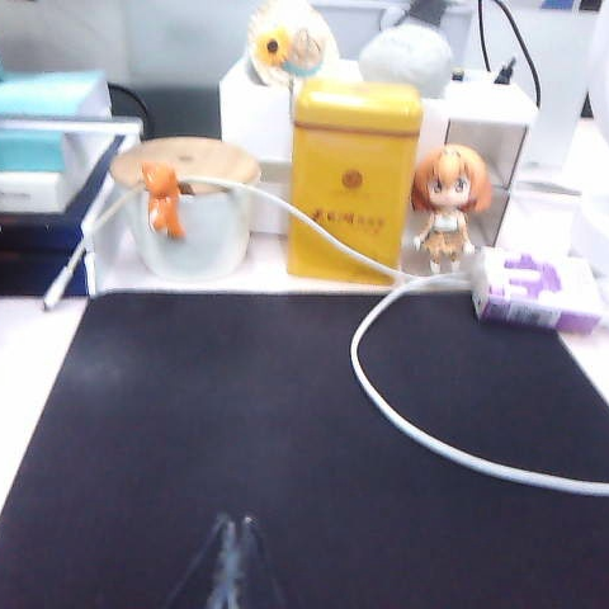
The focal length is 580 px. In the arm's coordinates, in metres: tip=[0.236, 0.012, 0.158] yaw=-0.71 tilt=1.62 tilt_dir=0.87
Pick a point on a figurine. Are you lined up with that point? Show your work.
Figurine: pixel (449, 204)
Where the gripper would land if lowered straight down: below the image
Error right in the image ~ 0.116 m
Error up in the image ~ 0.339 m
Image right, in the arm's axes = (cos(yaw), sin(yaw)) = (cos(-0.71), sin(-0.71)) = (0.758, -0.652)
Image up, in the arm's axes = (-sin(yaw), cos(yaw)) = (0.652, 0.758)
Move = error right * image right + error up * image up = 0.116 * (0.758, -0.652) + 0.339 * (0.652, 0.758) = (0.309, 0.181) m
New position = tip + move = (0.236, 0.012) + (0.309, 0.181) = (0.545, 0.193) m
Length of the move = sqrt(0.309**2 + 0.181**2) = 0.358 m
Lined up (within 0.02 m)? 0.358 >= 0.02, so no
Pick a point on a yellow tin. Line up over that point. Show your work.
Yellow tin: pixel (350, 178)
Where the gripper would land if lowered straight down: below the image
Error right in the image ~ 0.041 m
Error up in the image ~ 0.324 m
Image right, in the arm's axes = (cos(yaw), sin(yaw)) = (cos(-0.71), sin(-0.71)) = (0.758, -0.652)
Image up, in the arm's axes = (-sin(yaw), cos(yaw)) = (0.652, 0.758)
Move = error right * image right + error up * image up = 0.041 * (0.758, -0.652) + 0.324 * (0.652, 0.758) = (0.242, 0.219) m
New position = tip + move = (0.236, 0.012) + (0.242, 0.219) = (0.478, 0.231) m
Length of the move = sqrt(0.242**2 + 0.219**2) = 0.326 m
Lined up to begin with (within 0.02 m)? 0.326 >= 0.02, so no
